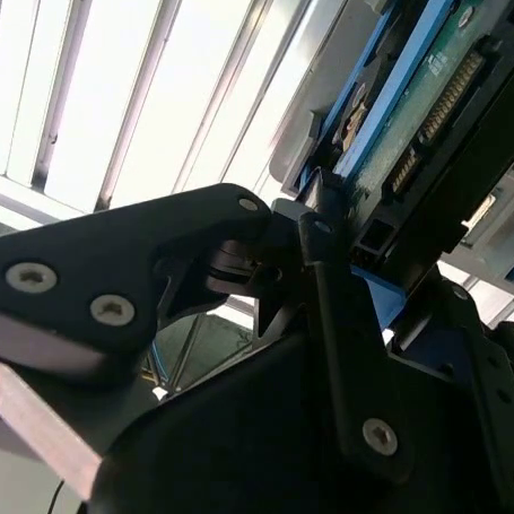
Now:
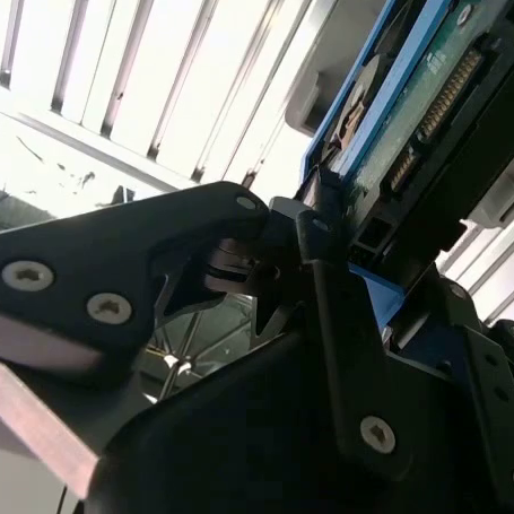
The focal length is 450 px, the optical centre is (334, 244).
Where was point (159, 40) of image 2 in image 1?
[100, 66]
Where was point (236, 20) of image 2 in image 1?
[203, 39]
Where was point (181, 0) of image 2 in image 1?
[125, 12]
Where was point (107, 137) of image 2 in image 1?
[41, 190]
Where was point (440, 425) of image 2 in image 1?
on the gripper
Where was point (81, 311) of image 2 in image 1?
on the gripper
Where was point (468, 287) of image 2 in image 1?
hidden
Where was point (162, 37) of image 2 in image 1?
[103, 63]
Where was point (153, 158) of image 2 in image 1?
hidden
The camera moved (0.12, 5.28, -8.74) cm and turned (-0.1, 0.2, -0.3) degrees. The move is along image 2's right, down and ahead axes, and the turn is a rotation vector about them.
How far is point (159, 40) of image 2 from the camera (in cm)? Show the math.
In image 1: (100, 66)
Lens distortion: small
Corrected for the turn = (100, 66) rotated by (0.1, -0.2, 0.3) degrees = (99, 64)
Parallax in x = 99 - 159 = -60 px
Pixels from centre = 99 - 334 = -235 px
Depth = (focal length * move right - pixels from centre * move ahead) / parallax = (450 * 0.12 - (-235) * (-8.74)) / (-60) = (54 - 2053.9) / (-60) = -1999.9 / (-60) = 33.3 cm
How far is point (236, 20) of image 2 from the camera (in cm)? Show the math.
In image 1: (203, 39)
Lens distortion: small
Corrected for the turn = (203, 39) rotated by (0.1, -0.2, 0.3) degrees = (202, 37)
Parallax in x = 202 - 236 = -34 px
Pixels from centre = 202 - 334 = -132 px
Depth = (focal length * move right - pixels from centre * move ahead) / parallax = (450 * 0.12 - (-132) * (-8.74)) / (-34) = (54 - 1153.68) / (-34) = -1099.68 / (-34) = 32.3 cm
